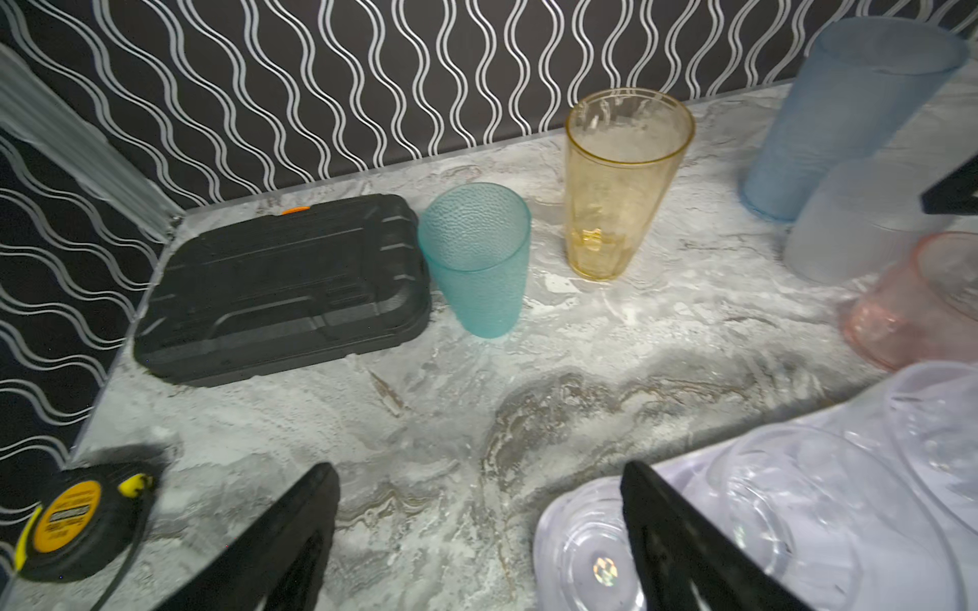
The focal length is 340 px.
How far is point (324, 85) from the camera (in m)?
0.423
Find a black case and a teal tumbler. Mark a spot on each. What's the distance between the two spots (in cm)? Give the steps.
Black case: pixel (287, 291), depth ≈ 28.9 cm
Teal tumbler: pixel (473, 230), depth ≈ 27.5 cm
Offset across the image ≈ 16.5 cm
Depth offset = 28.9 - 27.5 = 1.4 cm
Total distance = √(offset across the image² + depth offset²) = √(16.5² + 1.4²) = 16.6 cm
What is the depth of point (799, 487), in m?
0.195
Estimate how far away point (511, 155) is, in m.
0.452
